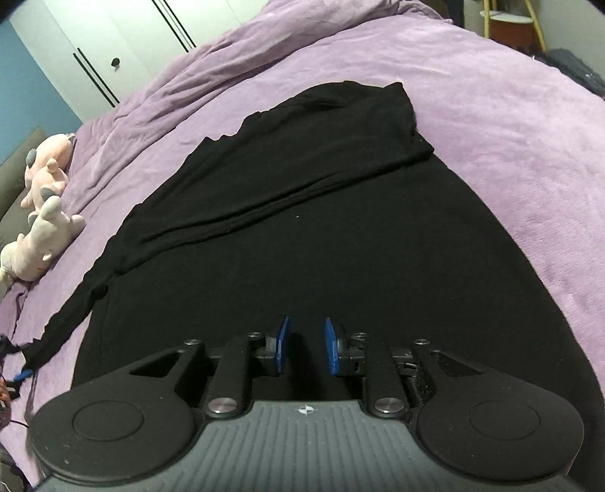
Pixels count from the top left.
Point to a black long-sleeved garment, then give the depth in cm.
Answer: (321, 235), 20.3 cm
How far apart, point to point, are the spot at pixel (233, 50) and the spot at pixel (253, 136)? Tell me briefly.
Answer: About 54.7 cm.
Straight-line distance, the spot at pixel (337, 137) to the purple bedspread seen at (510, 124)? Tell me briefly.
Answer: They're about 17.8 cm apart.
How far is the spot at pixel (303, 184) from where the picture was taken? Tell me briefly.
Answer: Close to 24.6 cm.
